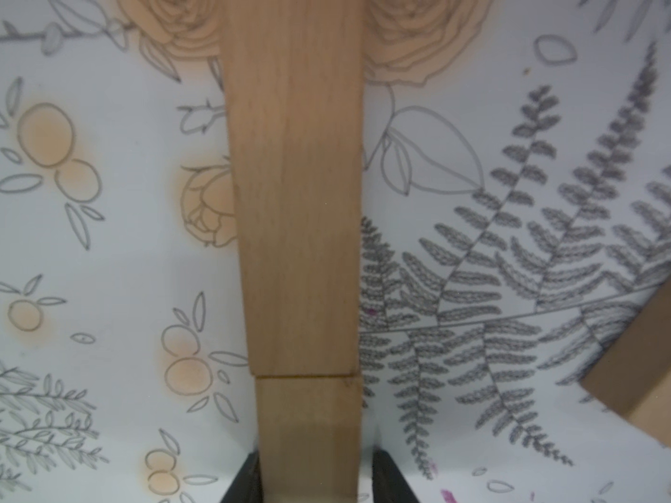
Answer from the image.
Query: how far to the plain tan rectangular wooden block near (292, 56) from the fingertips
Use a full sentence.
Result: The straight-line distance between the gripper tips and the plain tan rectangular wooden block near (292, 56) is 0.097 m.
